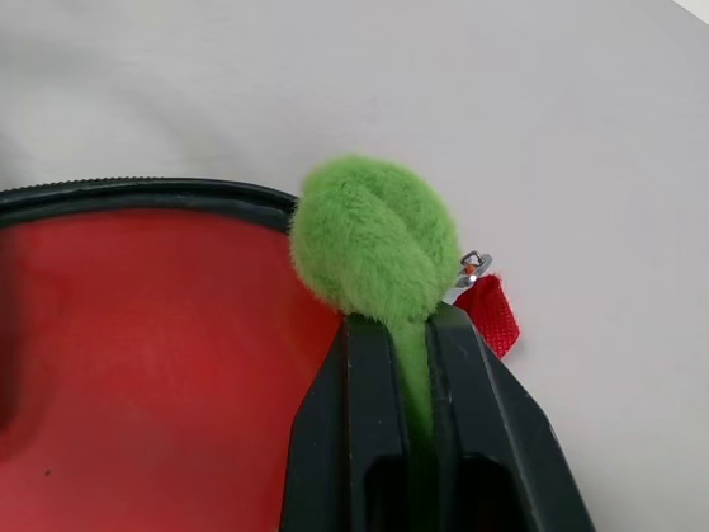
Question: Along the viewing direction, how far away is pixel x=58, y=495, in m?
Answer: 0.088

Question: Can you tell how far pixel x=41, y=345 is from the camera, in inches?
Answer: 4.1

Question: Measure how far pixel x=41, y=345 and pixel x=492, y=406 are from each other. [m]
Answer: 0.093

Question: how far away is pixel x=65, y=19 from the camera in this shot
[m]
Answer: 0.174

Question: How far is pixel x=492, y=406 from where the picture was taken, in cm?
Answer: 6.5

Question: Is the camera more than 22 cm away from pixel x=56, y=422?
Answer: no

